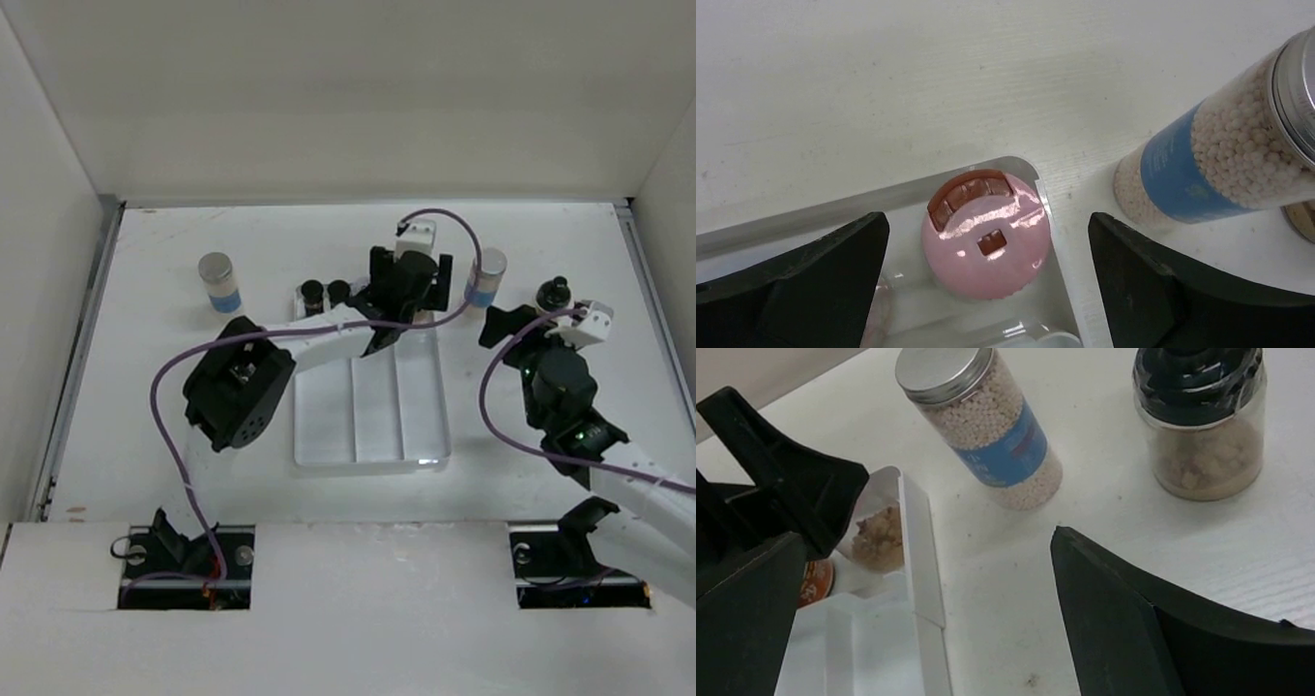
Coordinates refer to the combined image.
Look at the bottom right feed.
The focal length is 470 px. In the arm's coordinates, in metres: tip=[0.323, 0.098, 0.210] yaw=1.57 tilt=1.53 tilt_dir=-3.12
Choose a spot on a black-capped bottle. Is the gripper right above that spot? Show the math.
Black-capped bottle: at (1198, 409)
Spot straight below the gripper: (1093, 678)
Offset right in the image ≈ 0.099 m
Offset up in the image ≈ 0.089 m
Image right, in the arm's axes = (cos(yaw), sin(yaw)) = (cos(1.57), sin(1.57)) = (0.001, 1.000)
Image up, in the arm's axes = (-sin(yaw), cos(yaw)) = (-1.000, 0.001)
Move = offset right × image right + offset up × image up = 0.099 × (0.001, 1.000) + 0.089 × (-1.000, 0.001) = (-0.089, 0.099) m
Target = tip + move = (0.323, 0.098) + (-0.089, 0.099) = (0.234, 0.197) m
Distance to move = √((-0.089)² + 0.099²) = 0.133 m
Lined up (within 0.02 m)? 0.133 ≥ 0.02, so no
